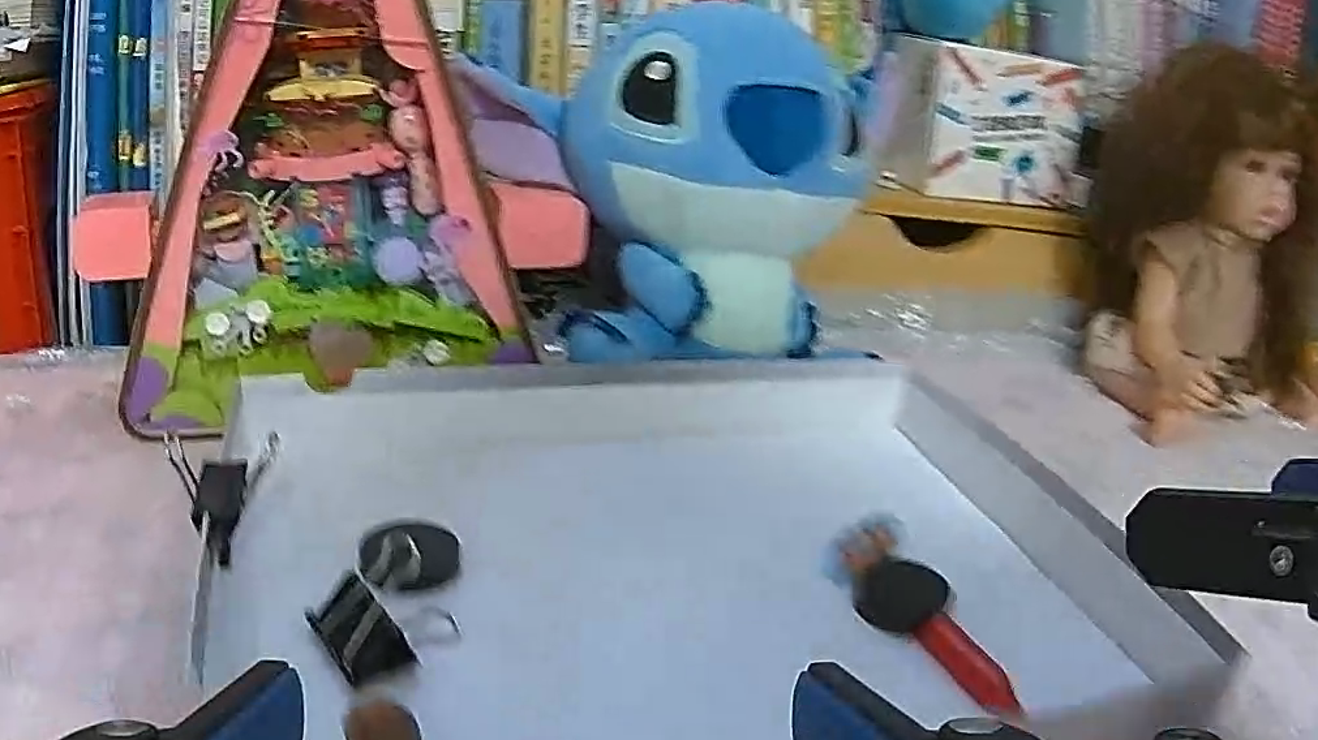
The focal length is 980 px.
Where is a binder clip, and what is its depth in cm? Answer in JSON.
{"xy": [363, 624], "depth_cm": 27.3}
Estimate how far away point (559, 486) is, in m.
0.372
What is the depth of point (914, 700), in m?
0.276
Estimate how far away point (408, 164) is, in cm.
38.8
